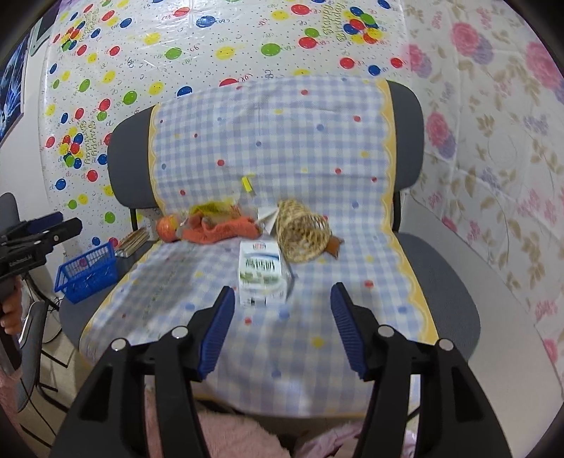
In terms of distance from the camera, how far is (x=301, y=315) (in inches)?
11.11

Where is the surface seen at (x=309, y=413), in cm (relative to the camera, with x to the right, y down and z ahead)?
(3.3, 20.3, 19.0)

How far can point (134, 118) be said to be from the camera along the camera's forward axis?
43.0cm

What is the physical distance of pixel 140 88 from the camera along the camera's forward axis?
0.416 m

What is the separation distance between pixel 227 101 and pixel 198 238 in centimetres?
30.7

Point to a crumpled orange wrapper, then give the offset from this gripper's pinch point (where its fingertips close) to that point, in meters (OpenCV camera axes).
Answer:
(226, 229), offset (-0.116, -0.054, 0.319)

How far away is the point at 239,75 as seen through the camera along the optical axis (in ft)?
1.493

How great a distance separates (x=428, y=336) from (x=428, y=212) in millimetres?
540

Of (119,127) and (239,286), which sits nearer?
(239,286)

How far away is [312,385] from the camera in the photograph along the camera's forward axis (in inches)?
7.87

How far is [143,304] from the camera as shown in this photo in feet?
1.007

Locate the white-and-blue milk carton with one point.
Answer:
[261,275]

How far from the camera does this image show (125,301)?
0.318 meters

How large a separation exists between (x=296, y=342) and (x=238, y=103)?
0.454 meters

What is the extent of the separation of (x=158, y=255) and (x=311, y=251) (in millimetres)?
342

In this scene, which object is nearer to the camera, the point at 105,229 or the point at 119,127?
the point at 119,127

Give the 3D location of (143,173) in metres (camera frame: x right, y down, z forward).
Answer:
(-0.355, -0.167, 0.464)

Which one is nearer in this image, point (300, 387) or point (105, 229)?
point (300, 387)

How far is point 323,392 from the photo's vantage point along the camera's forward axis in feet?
0.635

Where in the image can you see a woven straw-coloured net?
(303, 231)
